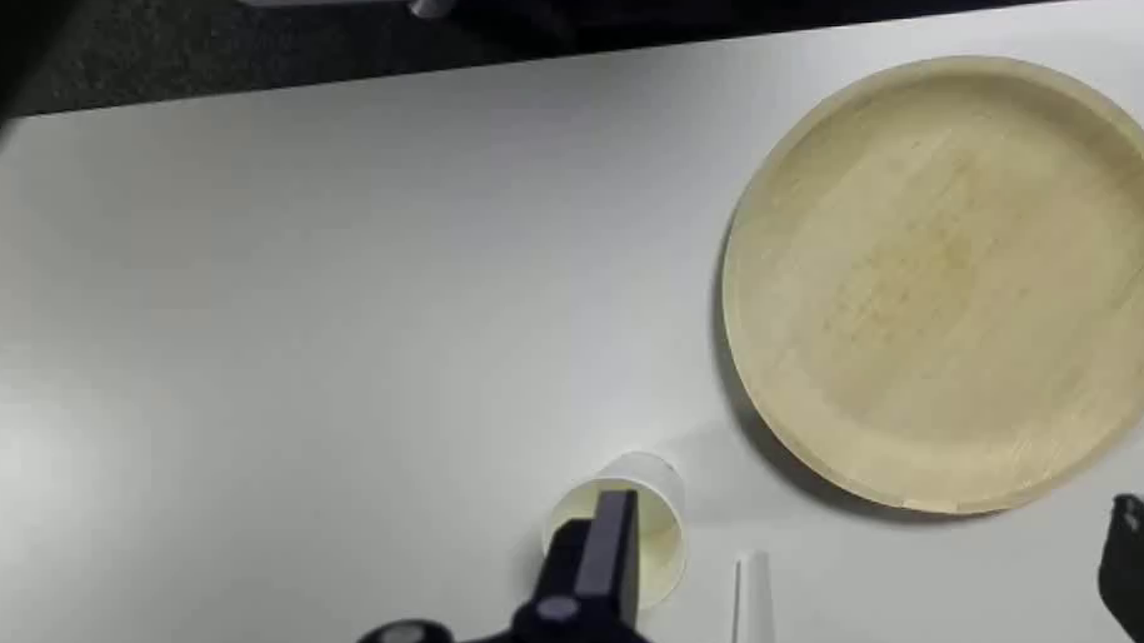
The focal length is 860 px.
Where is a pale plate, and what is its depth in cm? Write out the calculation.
Position in the image: (959, 284)
Edges: (790, 451), (1126, 114)
Size in pixels = √((1126 - 790)² + (451 - 114)²) = 476 px
Real size ≈ 24.7 cm
Depth = focal length × real size / size in pixels = 860 × 24.7 / 476 = 44.6 cm
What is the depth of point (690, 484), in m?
0.531
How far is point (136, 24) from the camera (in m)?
1.256
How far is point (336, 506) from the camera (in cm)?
55.6
